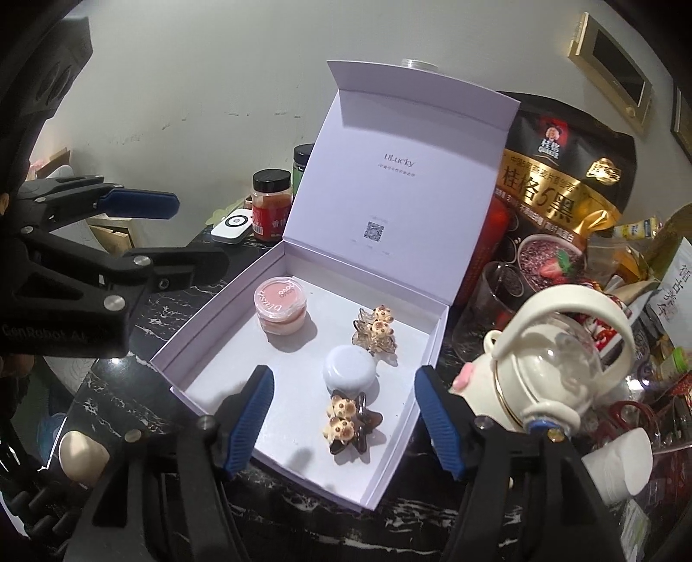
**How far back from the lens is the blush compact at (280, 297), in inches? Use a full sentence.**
The blush compact at (280, 297) appears at a camera distance of 10.7 inches.

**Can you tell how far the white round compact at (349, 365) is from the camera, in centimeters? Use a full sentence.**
Along the camera's viewing axis, the white round compact at (349, 365) is 24.0 centimeters out.

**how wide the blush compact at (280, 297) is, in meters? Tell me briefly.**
The blush compact at (280, 297) is approximately 0.054 meters in width.

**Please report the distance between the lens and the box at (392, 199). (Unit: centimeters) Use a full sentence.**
Seen from the camera, the box at (392, 199) lies at a depth of 27.9 centimeters.

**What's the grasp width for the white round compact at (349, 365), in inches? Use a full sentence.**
The white round compact at (349, 365) is approximately 1.9 inches in width.

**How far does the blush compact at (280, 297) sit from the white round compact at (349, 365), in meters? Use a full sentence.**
Between the white round compact at (349, 365) and the blush compact at (280, 297), the distance is 0.101 meters.

